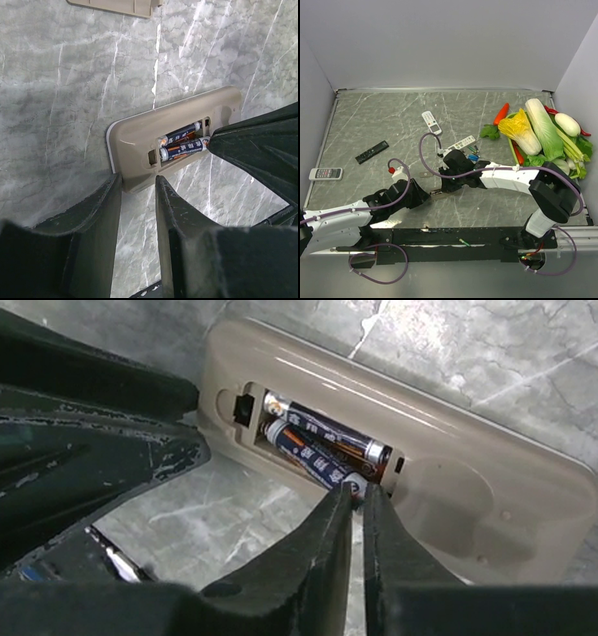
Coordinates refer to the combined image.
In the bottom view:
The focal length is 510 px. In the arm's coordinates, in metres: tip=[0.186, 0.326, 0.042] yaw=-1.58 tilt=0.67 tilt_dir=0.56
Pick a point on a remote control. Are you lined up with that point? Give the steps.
Remote control: at (510, 500)
Where the gripper would land if lowered straight down: (397, 460)
Offset right in the picture ≈ 0.042 m
Offset up in the picture ≈ 0.002 m
Picture right, in the arm's axes = (cos(yaw), sin(yaw)) = (cos(-1.58), sin(-1.58)) = (-0.009, -1.000)
Picture up, in the arm's axes = (-sin(yaw), cos(yaw)) = (1.000, -0.009)
Move = offset right × picture right + offset up × picture up = 0.042 × (-0.009, -1.000) + 0.002 × (1.000, -0.009) = (0.002, -0.042) m
Target = tip + move = (0.186, 0.326) + (0.002, -0.042) = (0.188, 0.284) m
Length of the move = √(0.002² + (-0.042)²) = 0.042 m
Lined up (within 0.02 m)? 0.042 ≥ 0.02, so no
